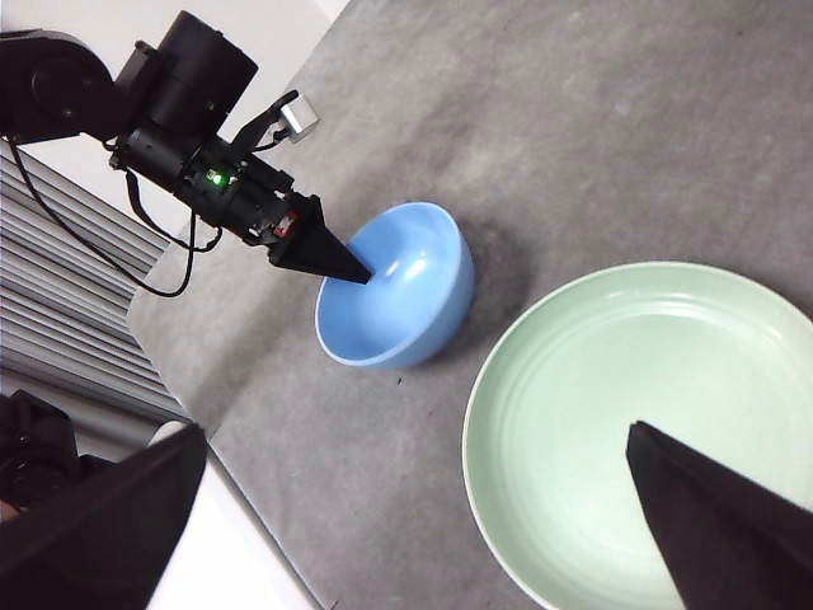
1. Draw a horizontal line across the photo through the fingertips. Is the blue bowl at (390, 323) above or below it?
above
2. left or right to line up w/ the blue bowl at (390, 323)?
left
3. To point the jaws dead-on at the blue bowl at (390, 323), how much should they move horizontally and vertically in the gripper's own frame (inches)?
left: 0.8 inches, down: 4.3 inches
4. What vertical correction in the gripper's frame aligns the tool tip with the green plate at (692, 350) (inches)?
down: 2.7 inches
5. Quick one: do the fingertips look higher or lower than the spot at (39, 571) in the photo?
higher
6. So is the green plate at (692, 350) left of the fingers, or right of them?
right
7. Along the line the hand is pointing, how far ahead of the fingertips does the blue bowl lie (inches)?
12.4 inches
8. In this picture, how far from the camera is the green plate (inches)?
12.7 inches
